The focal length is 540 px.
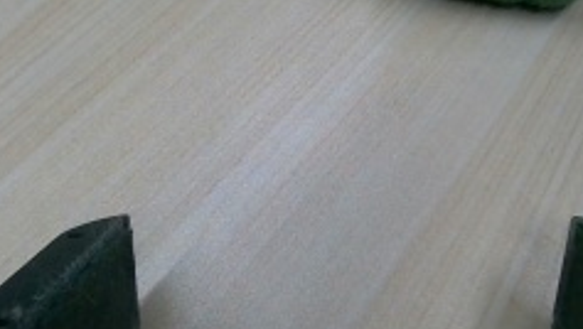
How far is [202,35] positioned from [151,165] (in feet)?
0.135

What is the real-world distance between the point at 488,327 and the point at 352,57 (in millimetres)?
73

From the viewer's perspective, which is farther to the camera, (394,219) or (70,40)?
(70,40)

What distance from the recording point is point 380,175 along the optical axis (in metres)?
0.119

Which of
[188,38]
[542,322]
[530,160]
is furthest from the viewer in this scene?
[188,38]

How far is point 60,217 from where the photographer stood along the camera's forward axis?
11.4 cm

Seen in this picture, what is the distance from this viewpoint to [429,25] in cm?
14.4

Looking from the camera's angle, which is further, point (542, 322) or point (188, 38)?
point (188, 38)

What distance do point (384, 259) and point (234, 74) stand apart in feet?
0.196

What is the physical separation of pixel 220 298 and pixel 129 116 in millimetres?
51

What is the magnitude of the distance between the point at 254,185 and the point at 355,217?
0.023 meters

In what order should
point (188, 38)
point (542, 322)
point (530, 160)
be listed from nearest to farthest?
point (542, 322), point (530, 160), point (188, 38)

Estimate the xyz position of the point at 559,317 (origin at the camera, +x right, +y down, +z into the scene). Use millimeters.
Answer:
(50, 29, 96)

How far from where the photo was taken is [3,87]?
13.4 centimetres

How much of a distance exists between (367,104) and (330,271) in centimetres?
4.4

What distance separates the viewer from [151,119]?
5.04 inches

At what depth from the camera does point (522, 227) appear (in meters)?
0.111

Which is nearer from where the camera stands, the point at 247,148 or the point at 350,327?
the point at 350,327

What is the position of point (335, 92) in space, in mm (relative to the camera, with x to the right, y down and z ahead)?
(11, -17, 132)

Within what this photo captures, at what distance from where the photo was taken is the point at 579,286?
8.1cm

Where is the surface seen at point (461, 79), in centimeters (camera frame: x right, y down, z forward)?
(4.2, -2.1, 13.3)

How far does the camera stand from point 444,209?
11.4cm

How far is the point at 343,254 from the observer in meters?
0.108
